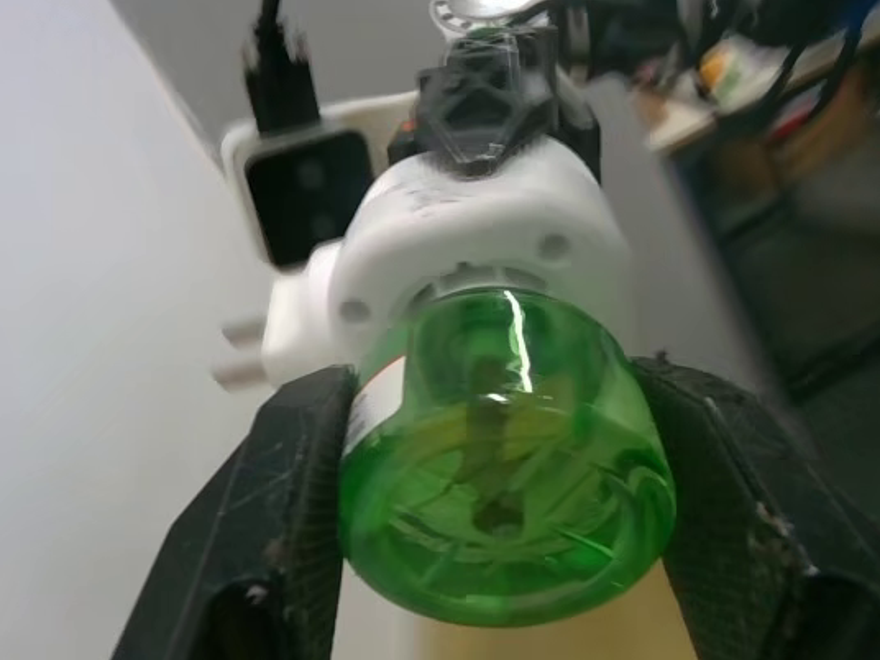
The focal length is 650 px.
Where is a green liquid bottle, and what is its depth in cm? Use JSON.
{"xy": [508, 485], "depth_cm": 7.9}
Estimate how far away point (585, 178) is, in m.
0.117
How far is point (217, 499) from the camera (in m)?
0.066
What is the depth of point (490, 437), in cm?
7.6
